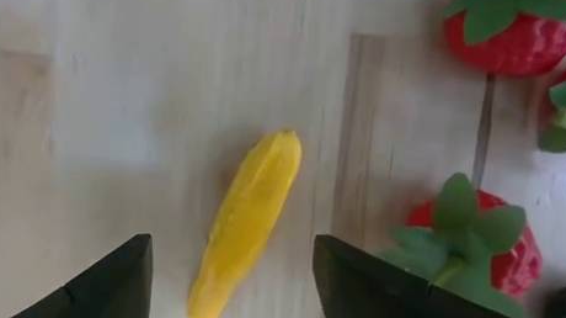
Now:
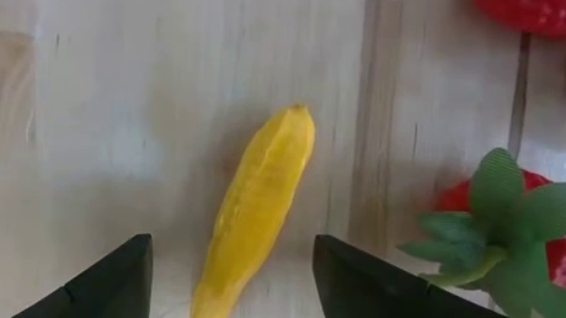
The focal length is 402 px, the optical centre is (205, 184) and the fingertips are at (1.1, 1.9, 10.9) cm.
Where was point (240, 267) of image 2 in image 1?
[232, 268]
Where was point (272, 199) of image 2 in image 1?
[262, 210]
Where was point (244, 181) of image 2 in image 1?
[238, 194]
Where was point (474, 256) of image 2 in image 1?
[437, 265]
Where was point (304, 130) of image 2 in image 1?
[292, 151]
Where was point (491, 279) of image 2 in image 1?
[451, 285]
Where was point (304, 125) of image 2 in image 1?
[292, 146]
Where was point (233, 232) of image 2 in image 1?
[227, 237]
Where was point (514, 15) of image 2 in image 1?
[477, 58]
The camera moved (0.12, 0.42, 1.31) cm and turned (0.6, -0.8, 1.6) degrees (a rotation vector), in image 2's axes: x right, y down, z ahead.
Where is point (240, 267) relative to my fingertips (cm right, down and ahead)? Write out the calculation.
In image 1: (232, 268)
Lens distortion: small
With the camera's turn undone = (232, 268) rotated by (-0.6, 0.8, -1.6) degrees = (240, 272)
Disparity in y = 272 - 267 = 5 px, too small to triangulate
Depth by eye: about 10.4 cm
Right of the camera = (x - centre x) * depth / focal length = (240 - 205) * 10.4 / 402 = 0.9 cm
Down from the camera = (y - centre y) * depth / focal length = (267 - 184) * 10.4 / 402 = 2.1 cm
From the fingertips = (right, down, depth) - fingertips = (0.9, 2.1, 10.4) - (1.1, 1.9, 10.9) = (-0.2, 0.2, -0.5) cm
Between the fingers? yes
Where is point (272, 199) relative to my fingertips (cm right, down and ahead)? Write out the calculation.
In image 1: (262, 210)
Lens distortion: small
With the camera's turn undone = (262, 210) rotated by (-0.6, 0.8, -1.6) degrees = (269, 213)
Disparity in y = 213 - 199 = 14 px
Pixels from centre = 213 - 184 = 29 px
Depth = (focal length * move down - pixels from centre * move ahead) / disparity = (402 * 0.42 - 29 * 1.31) / 14 = (168.84 - 37.99) / 14 = 130.85 / 14 = 9.3 cm
Right of the camera = (x - centre x) * depth / focal length = (272 - 205) * 9.3 / 402 = 1.6 cm
Down from the camera = (y - centre y) * depth / focal length = (199 - 184) * 9.3 / 402 = 0.3 cm
From the fingertips = (right, down, depth) - fingertips = (1.6, 0.3, 9.3) - (1.1, 1.9, 10.9) = (0.5, -1.6, -1.6) cm
Between the fingers? no
